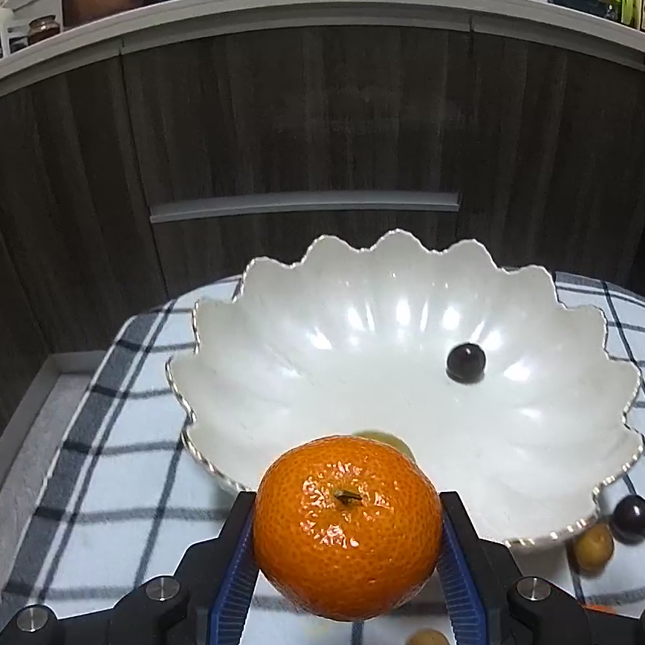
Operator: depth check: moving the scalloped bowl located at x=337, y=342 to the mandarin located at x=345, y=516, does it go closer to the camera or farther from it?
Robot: closer
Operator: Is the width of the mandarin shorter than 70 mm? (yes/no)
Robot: yes
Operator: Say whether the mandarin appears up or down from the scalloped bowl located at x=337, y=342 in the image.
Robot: down
